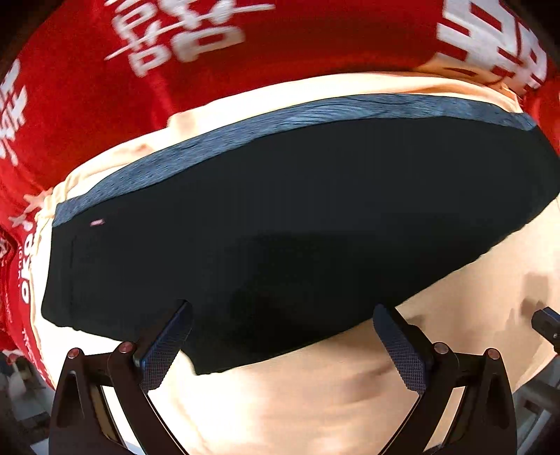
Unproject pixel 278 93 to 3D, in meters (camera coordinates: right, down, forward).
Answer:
(-0.004, -0.166, 0.210)

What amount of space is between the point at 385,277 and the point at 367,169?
92mm

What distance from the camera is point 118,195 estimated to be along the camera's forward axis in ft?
0.707

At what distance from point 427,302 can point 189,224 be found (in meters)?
0.221

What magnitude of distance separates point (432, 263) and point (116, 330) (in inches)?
12.78

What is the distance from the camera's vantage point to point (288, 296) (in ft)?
0.523

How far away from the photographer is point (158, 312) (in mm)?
175

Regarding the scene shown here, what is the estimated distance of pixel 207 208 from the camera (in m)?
0.189

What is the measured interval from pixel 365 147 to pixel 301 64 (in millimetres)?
126

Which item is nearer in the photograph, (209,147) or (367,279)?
(367,279)

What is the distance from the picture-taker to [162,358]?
0.231 feet

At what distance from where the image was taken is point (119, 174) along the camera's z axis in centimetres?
20.8

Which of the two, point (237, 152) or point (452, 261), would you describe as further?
point (237, 152)

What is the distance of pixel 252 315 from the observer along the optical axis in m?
0.160

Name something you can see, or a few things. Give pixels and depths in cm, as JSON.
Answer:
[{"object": "small pink label", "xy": [97, 221], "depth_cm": 21.1}, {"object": "black pants", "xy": [298, 224], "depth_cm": 17.0}, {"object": "blue-grey waistband", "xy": [280, 119], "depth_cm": 19.6}]

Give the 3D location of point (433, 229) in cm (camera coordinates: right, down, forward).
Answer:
(13.0, -0.7, 15.3)

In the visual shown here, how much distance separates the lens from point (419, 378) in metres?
0.054

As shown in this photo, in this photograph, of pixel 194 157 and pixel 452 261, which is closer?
pixel 452 261
